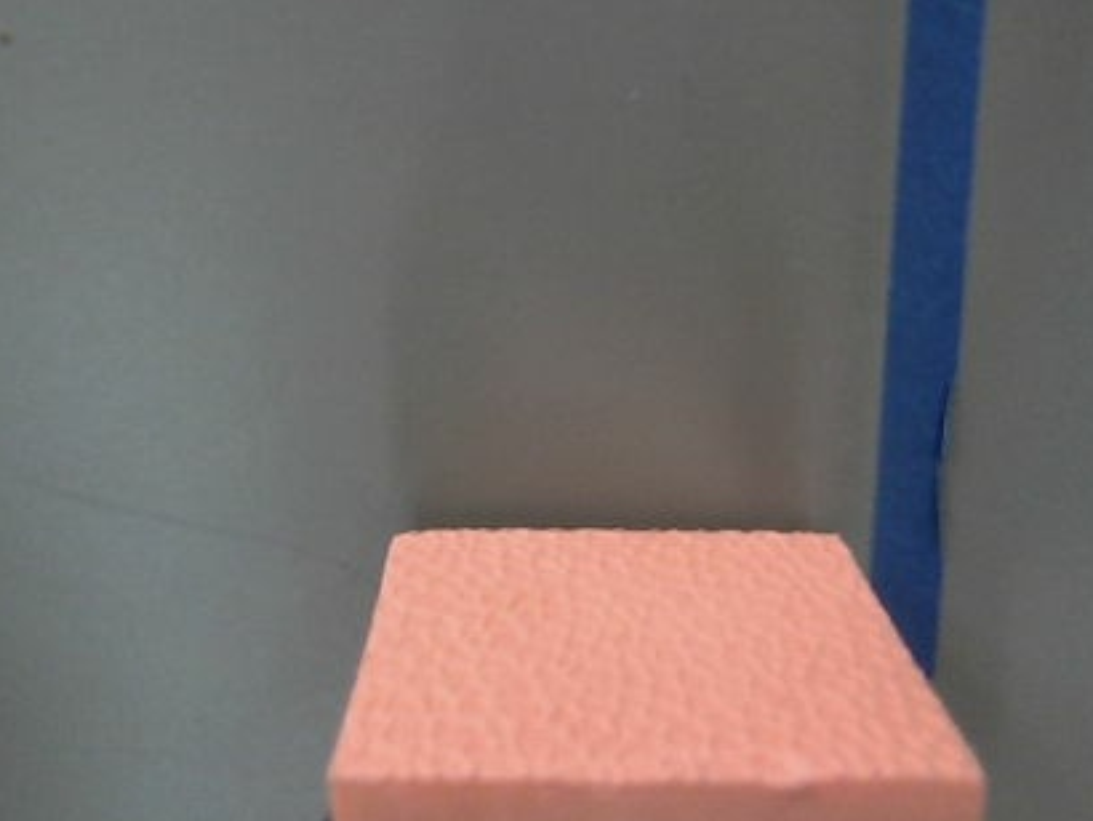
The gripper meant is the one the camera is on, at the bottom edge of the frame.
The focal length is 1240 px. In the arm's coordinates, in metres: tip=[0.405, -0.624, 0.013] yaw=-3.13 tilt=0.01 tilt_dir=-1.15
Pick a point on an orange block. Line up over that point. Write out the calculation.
Orange block: pixel (649, 766)
Going straight down, the gripper lands at: (620, 766)
Error right in the image ~ 0.000 m
Error up in the image ~ 0.026 m
Image right, in the arm's axes = (cos(yaw), sin(yaw)) = (cos(-3.13), sin(-3.13)) = (-1.000, -0.012)
Image up, in the arm's axes = (-sin(yaw), cos(yaw)) = (0.012, -1.000)
Move = error right * image right + error up * image up = 0.000 * (-1.000, -0.012) + 0.026 * (0.012, -1.000) = (0.000, -0.026) m
New position = tip + move = (0.405, -0.624) + (0.000, -0.026) = (0.405, -0.650) m
Distance to move = sqrt(0.000**2 + (-0.026)**2) = 0.026 m
Lined up already (within 0.02 m)? 0.026 >= 0.02, so no
